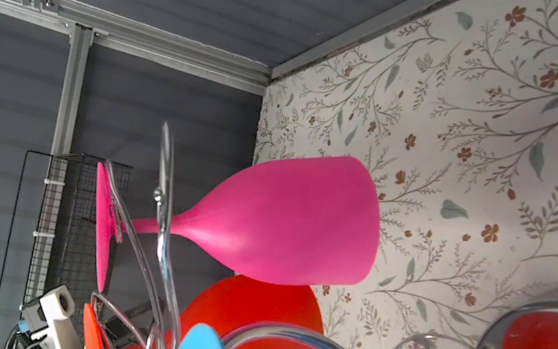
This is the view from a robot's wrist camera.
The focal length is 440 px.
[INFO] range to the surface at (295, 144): 76.7 centimetres.
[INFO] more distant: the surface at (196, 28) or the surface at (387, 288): The surface at (196, 28).
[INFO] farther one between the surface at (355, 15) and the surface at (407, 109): The surface at (355, 15).
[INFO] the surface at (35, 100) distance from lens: 72.6 centimetres.
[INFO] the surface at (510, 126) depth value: 45.4 centimetres.
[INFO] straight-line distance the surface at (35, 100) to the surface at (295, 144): 46.9 centimetres.
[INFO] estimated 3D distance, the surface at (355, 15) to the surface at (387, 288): 38.2 centimetres.
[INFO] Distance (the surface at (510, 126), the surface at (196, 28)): 53.7 centimetres.
